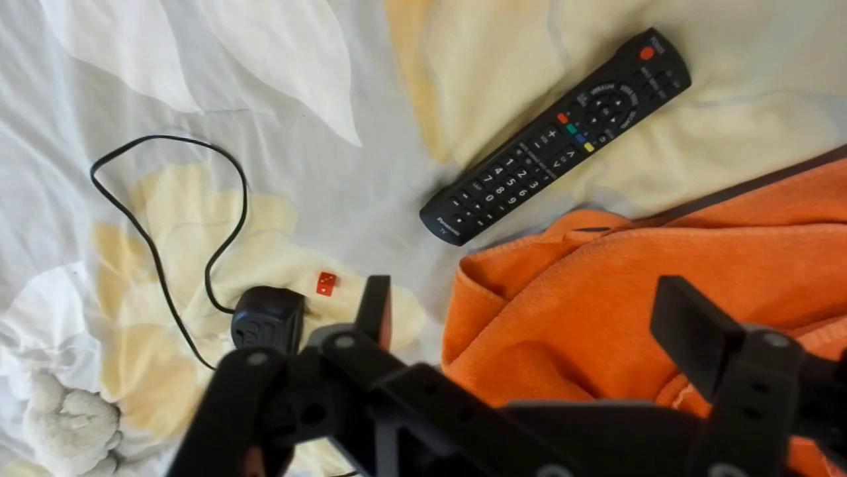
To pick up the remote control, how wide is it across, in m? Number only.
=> 0.044
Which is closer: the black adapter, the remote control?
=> remote control
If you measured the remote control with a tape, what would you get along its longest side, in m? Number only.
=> 0.212
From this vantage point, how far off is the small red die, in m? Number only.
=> 0.460
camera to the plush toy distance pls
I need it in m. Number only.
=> 0.626
